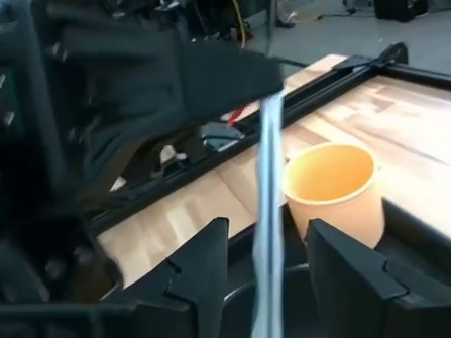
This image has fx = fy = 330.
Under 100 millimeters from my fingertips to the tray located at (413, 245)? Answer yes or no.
no
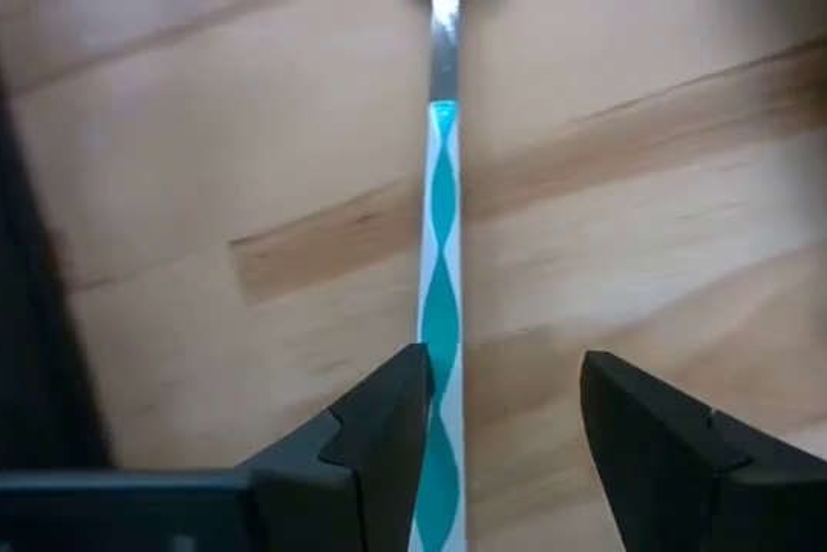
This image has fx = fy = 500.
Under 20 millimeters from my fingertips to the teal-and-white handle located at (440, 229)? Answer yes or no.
no
